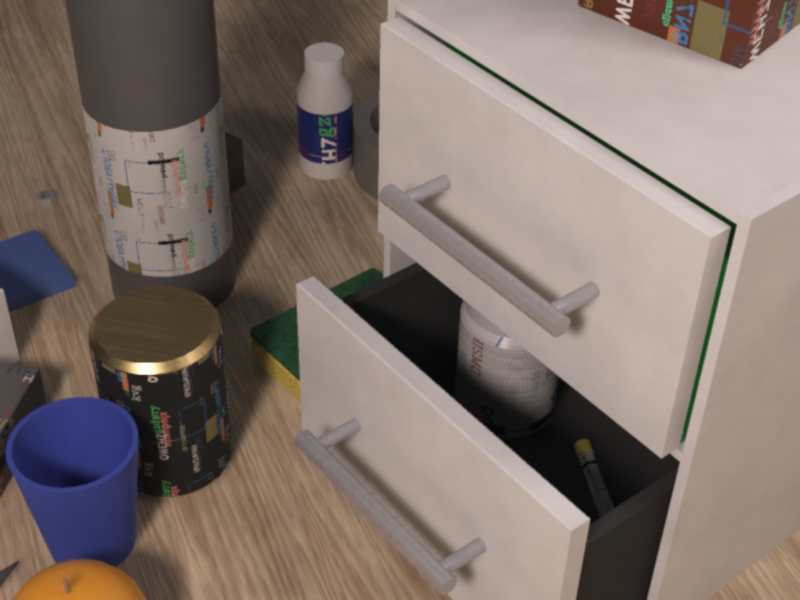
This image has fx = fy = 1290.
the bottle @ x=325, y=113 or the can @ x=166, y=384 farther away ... the bottle
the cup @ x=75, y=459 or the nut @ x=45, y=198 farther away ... the nut
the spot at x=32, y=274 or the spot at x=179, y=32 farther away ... the spot at x=32, y=274
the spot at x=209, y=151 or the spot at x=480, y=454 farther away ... the spot at x=209, y=151
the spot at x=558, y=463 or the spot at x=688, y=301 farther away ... the spot at x=558, y=463
